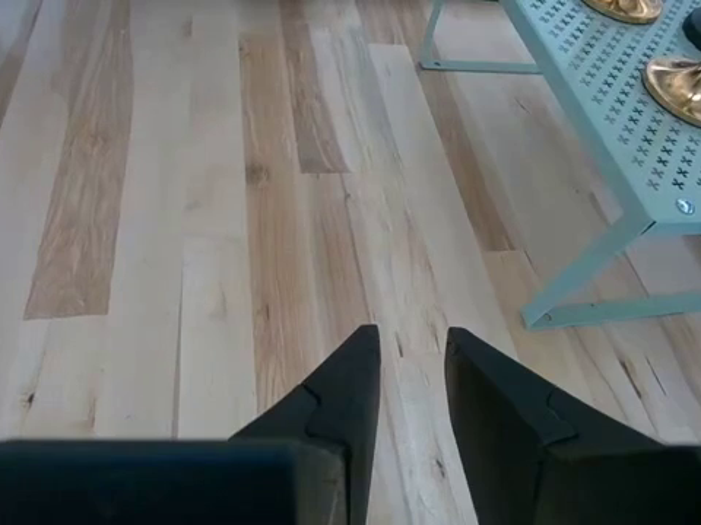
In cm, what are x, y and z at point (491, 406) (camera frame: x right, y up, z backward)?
(2.3, -2.3, -7.5)

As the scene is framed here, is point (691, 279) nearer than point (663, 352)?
No

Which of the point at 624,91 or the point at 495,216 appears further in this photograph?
the point at 495,216

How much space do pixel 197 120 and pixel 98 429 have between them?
25.1cm

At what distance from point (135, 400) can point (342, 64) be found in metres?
0.357

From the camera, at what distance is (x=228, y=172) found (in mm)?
371

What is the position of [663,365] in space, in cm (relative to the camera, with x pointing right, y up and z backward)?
(22.7, -7.5, -33.3)

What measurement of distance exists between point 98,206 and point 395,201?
21.7 cm

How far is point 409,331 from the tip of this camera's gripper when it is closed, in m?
0.213

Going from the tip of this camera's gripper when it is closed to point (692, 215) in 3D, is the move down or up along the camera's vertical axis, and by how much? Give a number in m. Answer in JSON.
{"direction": "up", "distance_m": 0.042}

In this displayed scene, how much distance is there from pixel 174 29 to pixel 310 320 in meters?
0.331

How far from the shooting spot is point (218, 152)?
38.2cm

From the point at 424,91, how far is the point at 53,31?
0.342 m

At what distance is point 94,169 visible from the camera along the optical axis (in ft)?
1.161

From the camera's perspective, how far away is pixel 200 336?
296 millimetres

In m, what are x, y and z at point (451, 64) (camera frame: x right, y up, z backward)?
(0.107, 0.209, -0.497)

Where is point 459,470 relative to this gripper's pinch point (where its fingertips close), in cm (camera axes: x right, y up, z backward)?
(4.9, -10.2, -16.4)

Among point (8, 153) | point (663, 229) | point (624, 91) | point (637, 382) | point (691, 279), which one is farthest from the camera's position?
point (691, 279)

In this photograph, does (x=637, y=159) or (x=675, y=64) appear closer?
(x=637, y=159)

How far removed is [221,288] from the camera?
316 millimetres

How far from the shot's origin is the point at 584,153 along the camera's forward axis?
1.477 feet

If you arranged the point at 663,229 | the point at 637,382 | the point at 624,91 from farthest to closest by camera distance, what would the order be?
the point at 637,382
the point at 624,91
the point at 663,229

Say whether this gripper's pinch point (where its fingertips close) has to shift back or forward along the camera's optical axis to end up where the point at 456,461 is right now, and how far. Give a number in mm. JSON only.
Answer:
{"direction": "forward", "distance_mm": 167}

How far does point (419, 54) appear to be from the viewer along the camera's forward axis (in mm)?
495

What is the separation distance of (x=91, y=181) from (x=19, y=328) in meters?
0.117

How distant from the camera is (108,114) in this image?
0.387m

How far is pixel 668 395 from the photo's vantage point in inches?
12.55
